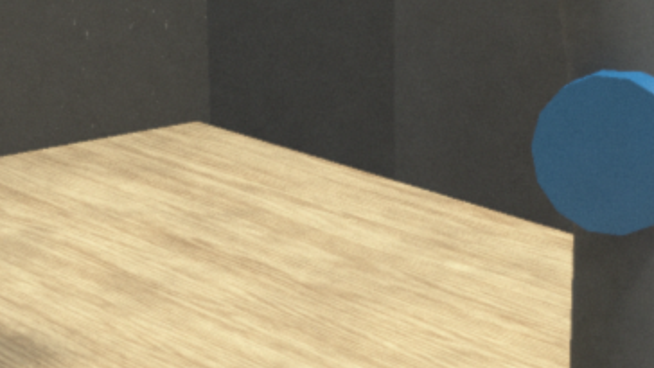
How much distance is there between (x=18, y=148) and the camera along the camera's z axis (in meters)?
1.373

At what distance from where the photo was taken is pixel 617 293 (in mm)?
651

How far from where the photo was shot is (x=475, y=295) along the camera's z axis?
105.4 cm

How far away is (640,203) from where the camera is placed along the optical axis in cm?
63.0
